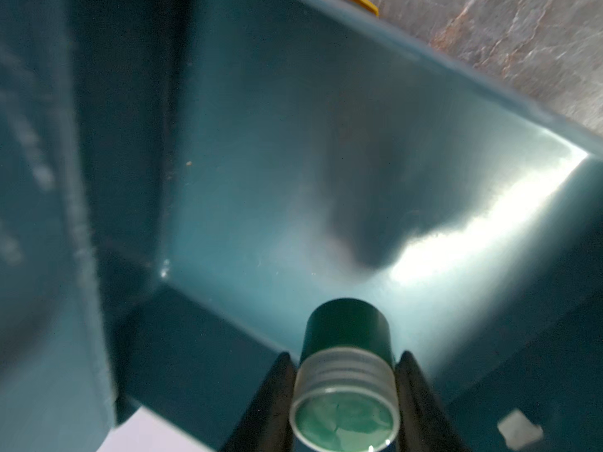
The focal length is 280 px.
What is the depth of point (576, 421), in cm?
9.2
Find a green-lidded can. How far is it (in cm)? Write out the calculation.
Position in the image: (345, 409)
Edge pixels: (299, 369), (395, 387)
Apparent span = sqrt((395 - 299)^2 + (387 - 369)^2) = 98 px
Physical span ≈ 2.6 cm
Distance = focal length * physical span / apparent span = 280 * 2.6 / 98 = 7.4 cm
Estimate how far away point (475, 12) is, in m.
0.14
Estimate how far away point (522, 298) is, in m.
0.12
